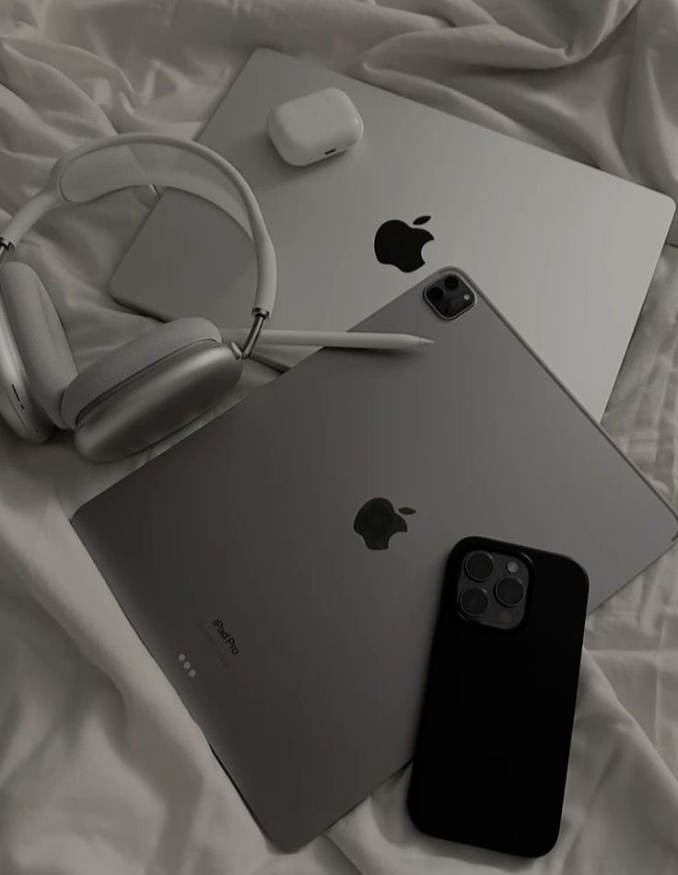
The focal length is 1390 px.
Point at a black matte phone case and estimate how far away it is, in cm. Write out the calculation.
Location: (501, 712)
Opposite edges: (476, 845), (531, 549)
Apparent span = √((531 - 476)² + (845 - 549)²) = 301 px
True span ≈ 16.3 cm
Depth = focal length · true span / apparent span = 1390 · 16.3 / 301 = 75.3 cm
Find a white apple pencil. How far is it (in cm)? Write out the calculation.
Location: (329, 339)
Opposite edges: (222, 335), (432, 341)
Apparent span = √((432 - 222)² + (341 - 335)²) = 210 px
True span ≈ 12.4 cm
Depth = focal length · true span / apparent span = 1390 · 12.4 / 210 = 82.1 cm
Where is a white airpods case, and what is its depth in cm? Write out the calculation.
Location: (314, 126)
Opposite edges: (271, 138), (359, 114)
Apparent span = √((359 - 271)² + (138 - 114)²) = 91 px
True span ≈ 5.9 cm
Depth = focal length · true span / apparent span = 1390 · 5.9 / 91 = 90.1 cm
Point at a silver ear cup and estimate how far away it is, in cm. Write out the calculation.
Location: (156, 402)
Opposite edges: (78, 448), (239, 355)
Apparent span = √((239 - 78)² + (448 - 355)²) = 186 px
True span ≈ 10.2 cm
Depth = focal length · true span / apparent span = 1390 · 10.2 / 186 = 76.2 cm
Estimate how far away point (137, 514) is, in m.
0.80
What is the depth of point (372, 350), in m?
0.83
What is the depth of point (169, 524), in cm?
79.7
